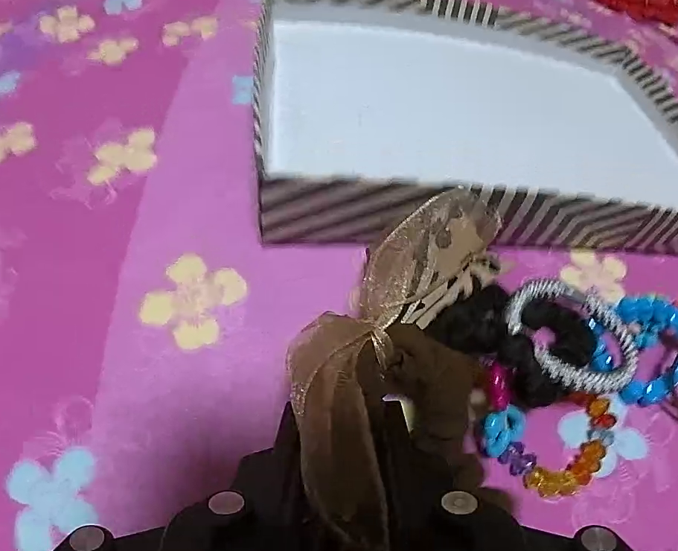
Q: please estimate depth for the brown bow seen at [420, 260]
Answer in m.
A: Around 0.139 m.
Q: Which one is closer up, the spot at [662, 11] or the spot at [195, 431]?
A: The spot at [195, 431].
Q: As seen in the photo, which lies farther from the camera: the spot at [80, 17] or the spot at [177, 139]?
A: The spot at [80, 17].
